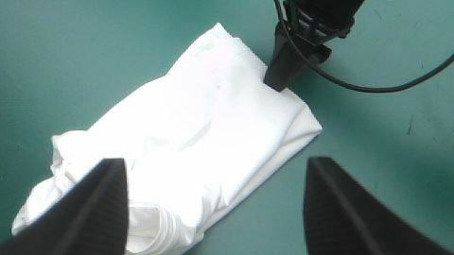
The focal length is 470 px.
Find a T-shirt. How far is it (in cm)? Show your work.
Pixel: (191, 128)
Edges: (108, 111), (211, 226)
Size in pixels = sqrt((211 - 108)^2 + (226 - 111)^2) = 154 px
Actual size ≈ 15.3 cm
Depth = focal length * actual size / size in pixels = 470 * 15.3 / 154 = 46.7 cm
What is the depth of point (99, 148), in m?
0.452
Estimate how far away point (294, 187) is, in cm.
45.3
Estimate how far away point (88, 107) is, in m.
0.490
